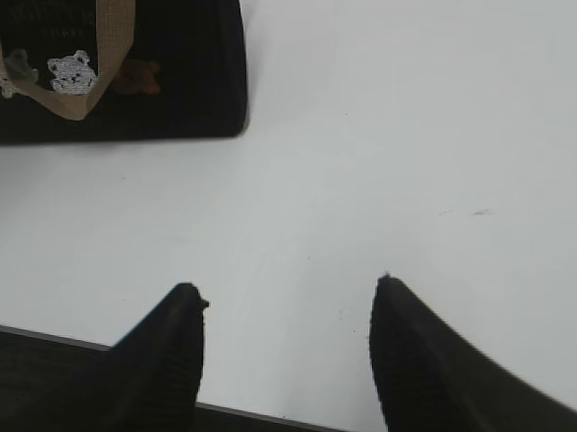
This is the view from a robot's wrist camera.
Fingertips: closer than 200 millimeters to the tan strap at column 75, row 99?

no

